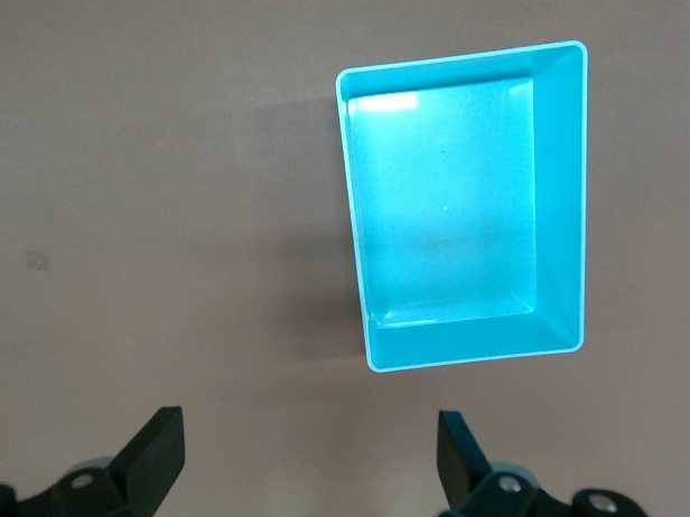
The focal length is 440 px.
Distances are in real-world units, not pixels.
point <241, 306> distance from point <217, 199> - 6 inches
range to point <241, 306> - 23 inches
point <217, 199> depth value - 21 inches
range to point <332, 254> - 22 inches
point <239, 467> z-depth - 25 inches
